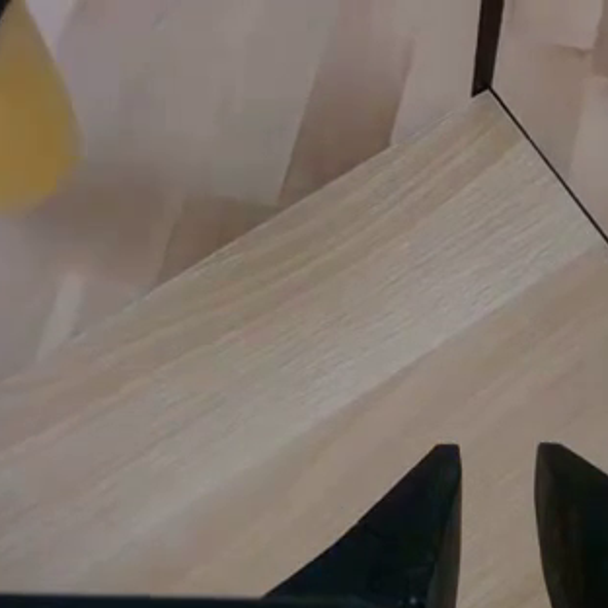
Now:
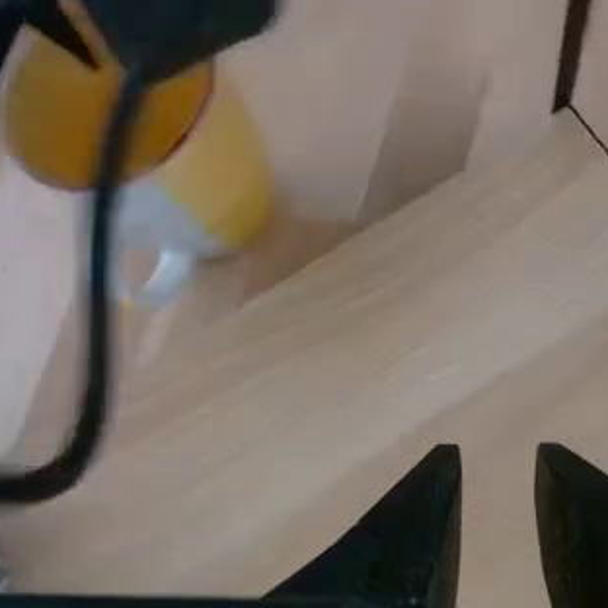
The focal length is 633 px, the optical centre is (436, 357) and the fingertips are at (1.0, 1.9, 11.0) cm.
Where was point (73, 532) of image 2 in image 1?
out of view
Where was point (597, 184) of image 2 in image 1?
[518, 167]
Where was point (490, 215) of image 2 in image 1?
[410, 196]
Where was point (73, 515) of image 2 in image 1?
out of view
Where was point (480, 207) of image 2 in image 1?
[402, 188]
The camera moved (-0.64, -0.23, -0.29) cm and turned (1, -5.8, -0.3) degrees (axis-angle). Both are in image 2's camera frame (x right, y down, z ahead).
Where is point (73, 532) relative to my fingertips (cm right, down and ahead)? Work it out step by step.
Same point in image 1: out of view, so can't triangulate
Depth by eye ≈ 26.4 cm
Right of the camera ≈ -15.3 cm
Down from the camera ≈ 7.4 cm
Offset = (right, down, depth) - fingertips = (-15.3, 7.4, 26.4) - (1.0, 1.9, 11.0) = (-16.3, 5.5, 15.4) cm
Between the fingers? no
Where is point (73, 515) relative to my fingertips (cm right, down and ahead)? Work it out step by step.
Same point in image 1: out of view, so can't triangulate
Depth by eye ≈ 26.7 cm
Right of the camera ≈ -15.5 cm
Down from the camera ≈ 6.8 cm
Offset = (right, down, depth) - fingertips = (-15.5, 6.8, 26.7) - (1.0, 1.9, 11.0) = (-16.5, 4.9, 15.7) cm
Between the fingers? no
